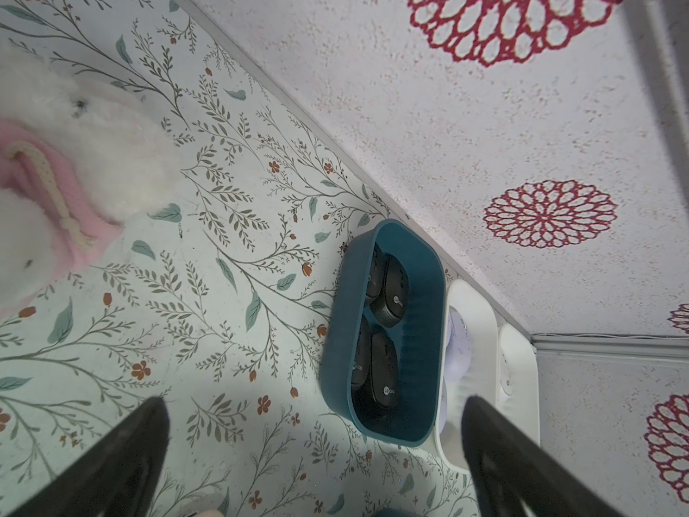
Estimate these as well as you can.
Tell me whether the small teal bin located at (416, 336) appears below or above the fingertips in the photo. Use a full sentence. The small teal bin located at (416, 336) appears above the fingertips in the photo.
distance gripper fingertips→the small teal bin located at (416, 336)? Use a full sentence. The Euclidean distance from the gripper fingertips to the small teal bin located at (416, 336) is 39.8 cm.
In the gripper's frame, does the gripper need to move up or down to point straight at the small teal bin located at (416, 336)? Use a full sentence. To aim directly at the small teal bin located at (416, 336), the end effector must shift, in its own frame, down.
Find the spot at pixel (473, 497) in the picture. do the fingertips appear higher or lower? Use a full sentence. The fingertips are higher in the picture.
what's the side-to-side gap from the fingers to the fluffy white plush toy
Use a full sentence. The lateral move that lines the hand up with the fluffy white plush toy is 15.6 cm left.
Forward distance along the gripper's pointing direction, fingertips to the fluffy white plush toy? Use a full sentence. Only counting the approach direction, the fluffy white plush toy is forward of the fingertip plane by 10.0 cm.
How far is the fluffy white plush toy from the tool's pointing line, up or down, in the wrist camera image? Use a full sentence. To bring the jaws onto the fluffy white plush toy vertically in the wrist view, the gripper should travel 4.1 cm up.
